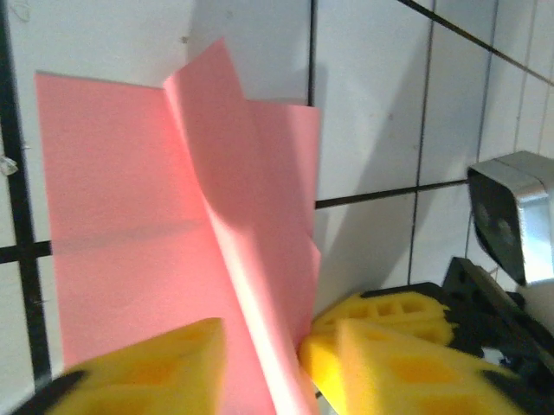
how much further back is the spot at pixel column 404, row 185 compared to the spot at pixel column 393, row 321
Answer: 2.1 inches
How far back from the lens is the spot at pixel column 26, row 239?
Answer: 3.3 inches
Along the viewing direction, how far away is the spot at pixel column 187, row 103?
Answer: 4.1 inches
Ranking the spot at pixel column 410, row 278 and the spot at pixel column 131, row 174 by distance from the camera, which comes out farther?
Answer: the spot at pixel column 410, row 278
Using depth, how far is the spot at pixel column 404, row 185 from the spot at pixel column 26, row 239?
Answer: 7.2 inches
